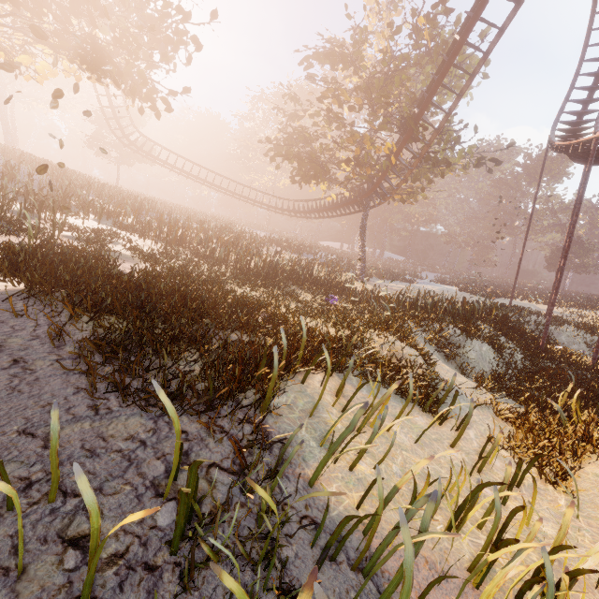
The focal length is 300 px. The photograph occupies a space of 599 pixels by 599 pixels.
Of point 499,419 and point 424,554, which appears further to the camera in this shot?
point 499,419

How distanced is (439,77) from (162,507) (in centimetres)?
2045

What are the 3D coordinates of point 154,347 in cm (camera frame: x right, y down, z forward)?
(-230, 77, 477)

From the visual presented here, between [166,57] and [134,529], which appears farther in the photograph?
[166,57]

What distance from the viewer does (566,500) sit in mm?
5371

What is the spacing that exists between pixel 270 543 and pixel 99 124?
49.4 meters

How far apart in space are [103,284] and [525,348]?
16.1 meters

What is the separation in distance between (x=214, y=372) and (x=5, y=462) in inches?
88.8

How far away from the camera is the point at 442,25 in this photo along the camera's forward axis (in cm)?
1962

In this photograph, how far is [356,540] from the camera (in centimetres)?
285

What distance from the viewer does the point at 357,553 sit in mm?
2719

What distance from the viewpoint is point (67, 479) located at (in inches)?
97.7

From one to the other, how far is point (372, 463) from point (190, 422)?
8.66ft

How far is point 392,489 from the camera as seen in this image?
291 cm

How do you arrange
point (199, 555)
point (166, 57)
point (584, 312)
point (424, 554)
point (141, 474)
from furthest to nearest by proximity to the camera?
point (584, 312) > point (166, 57) > point (424, 554) > point (141, 474) > point (199, 555)

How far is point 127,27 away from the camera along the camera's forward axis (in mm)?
9430

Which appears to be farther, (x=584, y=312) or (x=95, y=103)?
(x=95, y=103)

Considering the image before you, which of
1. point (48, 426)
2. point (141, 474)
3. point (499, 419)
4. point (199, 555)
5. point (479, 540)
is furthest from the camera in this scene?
point (499, 419)

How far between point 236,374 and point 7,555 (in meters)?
2.54

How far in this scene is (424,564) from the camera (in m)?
3.05

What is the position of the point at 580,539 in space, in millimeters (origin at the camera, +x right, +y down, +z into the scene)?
(4222, 3604, 4496)

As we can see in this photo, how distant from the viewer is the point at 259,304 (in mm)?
9094

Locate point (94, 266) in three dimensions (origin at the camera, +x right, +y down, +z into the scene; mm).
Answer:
(-5665, -920, 8297)
